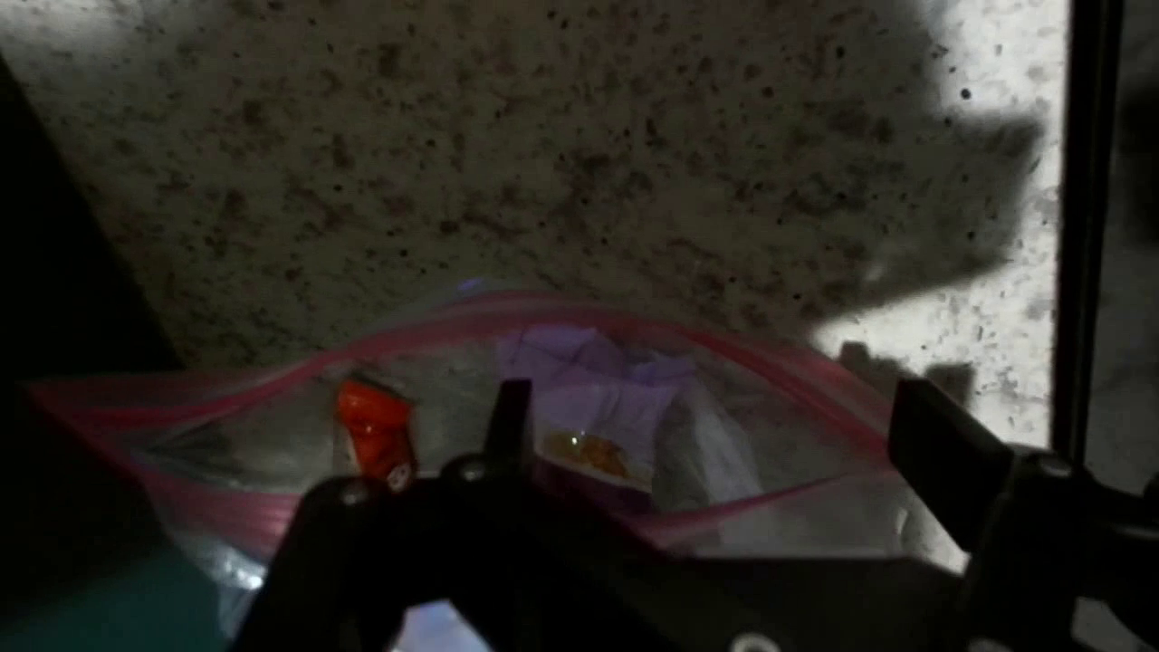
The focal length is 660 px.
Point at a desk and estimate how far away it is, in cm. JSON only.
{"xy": [560, 164], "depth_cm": 18.4}
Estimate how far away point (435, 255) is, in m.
0.20
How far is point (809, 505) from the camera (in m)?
0.22
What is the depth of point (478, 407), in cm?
22.9
